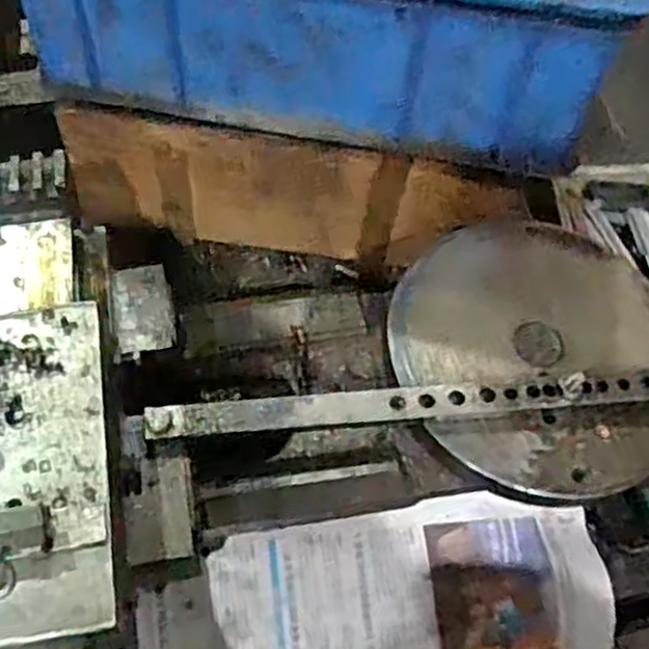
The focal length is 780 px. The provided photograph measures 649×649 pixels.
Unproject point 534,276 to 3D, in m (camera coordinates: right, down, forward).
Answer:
(0.139, -0.033, 0.542)

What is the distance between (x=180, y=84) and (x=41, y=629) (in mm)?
348

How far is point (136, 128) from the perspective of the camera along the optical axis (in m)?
0.573

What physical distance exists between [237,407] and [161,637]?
18.5 centimetres

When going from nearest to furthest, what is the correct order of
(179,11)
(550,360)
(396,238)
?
(179,11) < (550,360) < (396,238)

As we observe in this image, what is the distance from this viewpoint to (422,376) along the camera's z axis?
1.672ft

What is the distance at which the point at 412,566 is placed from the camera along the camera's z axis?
0.562 metres

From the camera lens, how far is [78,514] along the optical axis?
39.5cm

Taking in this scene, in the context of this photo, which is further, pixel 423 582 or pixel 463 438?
pixel 423 582

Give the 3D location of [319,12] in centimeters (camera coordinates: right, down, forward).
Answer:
(-0.3, -18.8, 46.0)

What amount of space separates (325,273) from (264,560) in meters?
0.261

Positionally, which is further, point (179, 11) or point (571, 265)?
point (571, 265)

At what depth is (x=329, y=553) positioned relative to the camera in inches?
21.93

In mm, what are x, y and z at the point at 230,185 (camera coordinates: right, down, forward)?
(-77, -113, 625)

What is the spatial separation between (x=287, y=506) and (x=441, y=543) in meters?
0.135

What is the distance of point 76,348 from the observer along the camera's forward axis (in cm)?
43.7

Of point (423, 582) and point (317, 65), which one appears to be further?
point (423, 582)

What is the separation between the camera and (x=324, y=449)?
1.719 feet

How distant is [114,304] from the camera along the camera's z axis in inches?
20.43

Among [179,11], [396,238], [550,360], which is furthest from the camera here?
[396,238]

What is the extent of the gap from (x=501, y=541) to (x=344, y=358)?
0.166 meters

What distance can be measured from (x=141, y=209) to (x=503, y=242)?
12.13 inches

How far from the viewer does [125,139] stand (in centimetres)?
58.5
